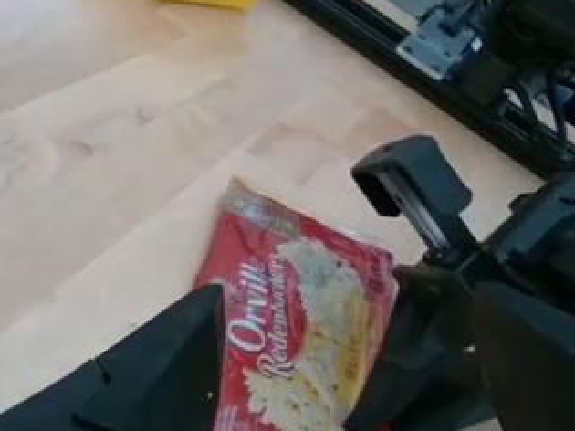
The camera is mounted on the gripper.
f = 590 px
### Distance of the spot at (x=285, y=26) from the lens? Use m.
about 0.520 meters

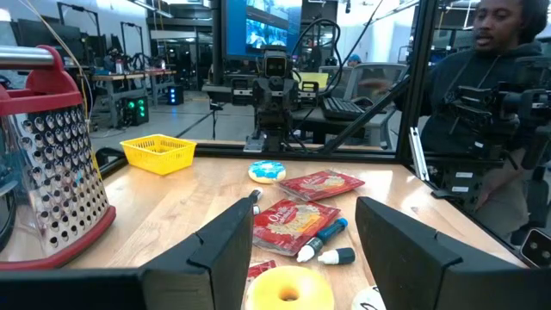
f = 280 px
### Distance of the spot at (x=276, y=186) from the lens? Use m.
about 0.584 meters

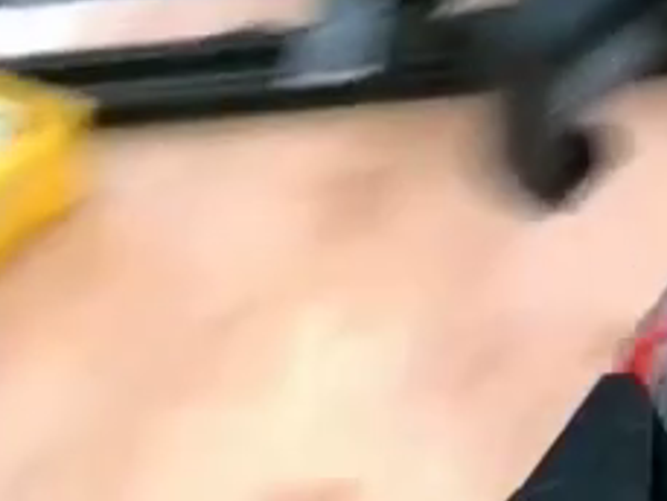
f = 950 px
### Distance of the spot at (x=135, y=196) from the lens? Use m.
about 0.602 meters

